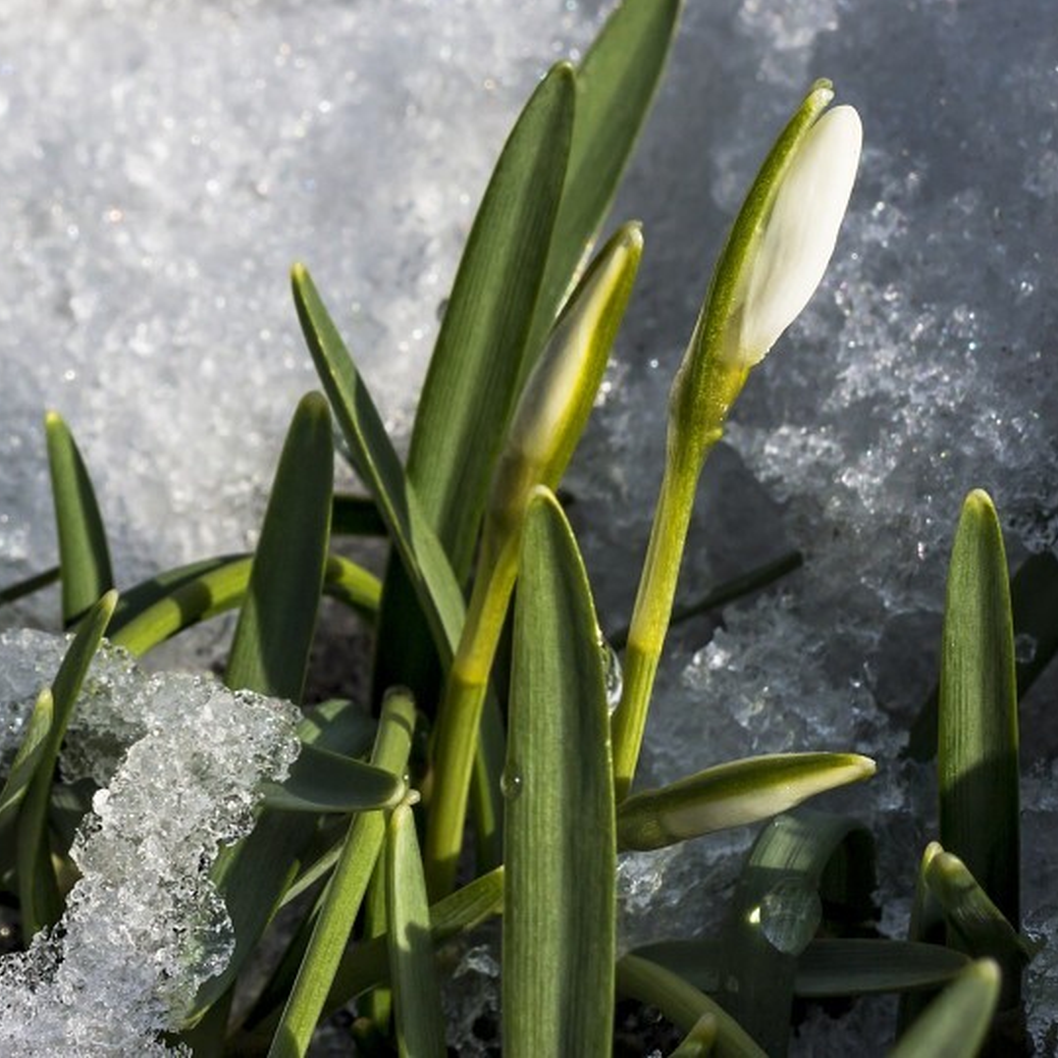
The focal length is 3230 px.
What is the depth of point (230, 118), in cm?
28.2
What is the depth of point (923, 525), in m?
0.234
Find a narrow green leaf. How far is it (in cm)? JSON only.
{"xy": [489, 320], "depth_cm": 22.3}
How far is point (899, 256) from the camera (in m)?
0.245
